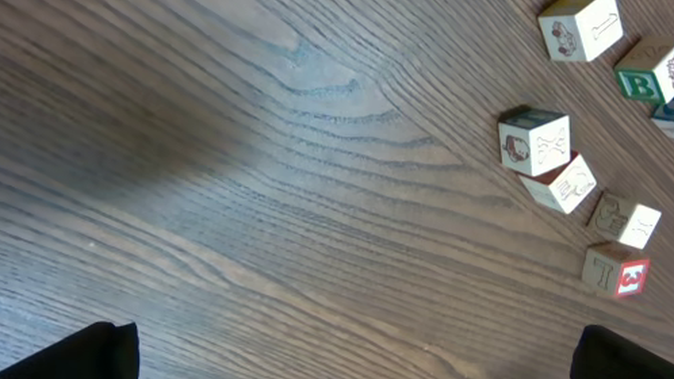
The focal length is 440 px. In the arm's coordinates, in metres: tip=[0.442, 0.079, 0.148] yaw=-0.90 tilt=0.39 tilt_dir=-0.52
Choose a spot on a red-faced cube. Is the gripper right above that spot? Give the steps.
Red-faced cube: at (617, 264)
Going straight down, the gripper lands at: (233, 169)
Gap right in the image ~ 0.277 m
Gap up in the image ~ -0.090 m
Image right, in the arm's axes = (cos(yaw), sin(yaw)) = (cos(-0.90), sin(-0.90)) = (0.622, -0.783)
Image up, in the arm's axes = (-sin(yaw), cos(yaw)) = (0.783, 0.622)
Move = gap right * image right + gap up * image up = 0.277 * (0.622, -0.783) + (-0.090) * (0.783, 0.622) = (0.102, -0.273) m
Goal = tip + move = (0.442, 0.079) + (0.102, -0.273) = (0.544, -0.194) m
Length of the move = sqrt(0.102**2 + (-0.273)**2) = 0.291 m
Lined up (within 0.02 m)? 0.291 >= 0.02, so no
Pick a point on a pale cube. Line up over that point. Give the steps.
Pale cube: at (578, 22)
Going straight down, the gripper lands at: (233, 169)
Gap right in the image ~ 0.193 m
Gap up in the image ~ 0.079 m
Image right, in the arm's axes = (cos(yaw), sin(yaw)) = (cos(-0.90), sin(-0.90)) = (0.622, -0.783)
Image up, in the arm's axes = (-sin(yaw), cos(yaw)) = (0.783, 0.622)
Move = gap right * image right + gap up * image up = 0.193 * (0.622, -0.783) + 0.079 * (0.783, 0.622) = (0.182, -0.102) m
Goal = tip + move = (0.442, 0.079) + (0.182, -0.102) = (0.624, -0.023) m
Length of the move = sqrt(0.182**2 + (-0.102)**2) = 0.209 m
Lined up before moving (within 0.02 m)? 0.209 >= 0.02, so no
